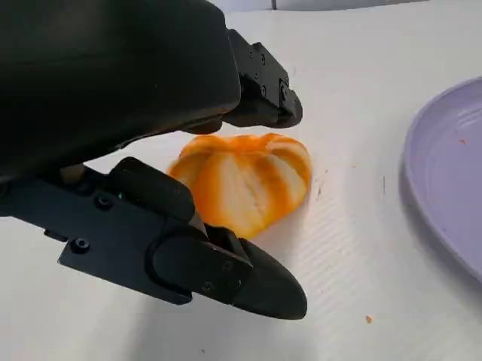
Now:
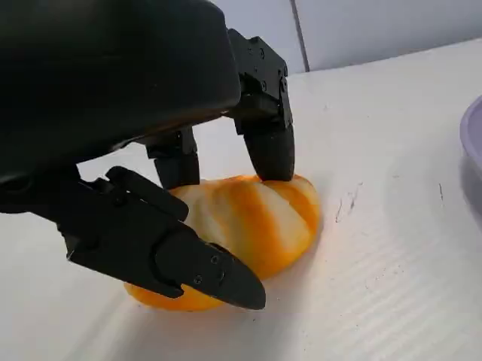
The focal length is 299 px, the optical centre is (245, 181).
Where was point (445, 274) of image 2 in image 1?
[378, 257]
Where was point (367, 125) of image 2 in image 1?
[333, 103]
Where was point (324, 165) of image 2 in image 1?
hidden
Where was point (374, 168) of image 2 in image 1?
[337, 155]
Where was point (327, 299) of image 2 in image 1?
[302, 273]
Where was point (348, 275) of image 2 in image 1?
[316, 255]
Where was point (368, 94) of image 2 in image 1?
[335, 61]
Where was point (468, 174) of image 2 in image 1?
[405, 171]
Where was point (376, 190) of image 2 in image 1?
[337, 179]
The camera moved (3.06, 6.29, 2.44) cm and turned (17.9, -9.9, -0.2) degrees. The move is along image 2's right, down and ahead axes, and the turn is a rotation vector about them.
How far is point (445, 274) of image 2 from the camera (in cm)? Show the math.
In image 1: (378, 257)
Lens distortion: small
Without the rotation = (378, 257) rotated by (-17.9, 9.9, 0.2) degrees = (474, 386)
Parallax in y = 386 - 274 = 112 px
Pixels from centre = 386 - 181 = 205 px
Depth = (focal length · move down - pixels from centre · move ahead) / parallax = (299 · 6.29 - 205 · 2.44) / 112 = (1880.71 - 500.2) / 112 = 1380.51 / 112 = 12.3 cm
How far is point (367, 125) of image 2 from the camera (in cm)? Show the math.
In image 1: (333, 103)
Lens distortion: small
Without the rotation = (333, 103) rotated by (-17.9, 9.9, 0.2) degrees = (389, 197)
Parallax in y = 197 - 125 = 72 px
Pixels from centre = 197 - 181 = 16 px
Depth = (focal length · move down - pixels from centre · move ahead) / parallax = (299 · 6.29 - 16 · 2.44) / 72 = (1880.71 - 39.04) / 72 = 1841.67 / 72 = 25.6 cm
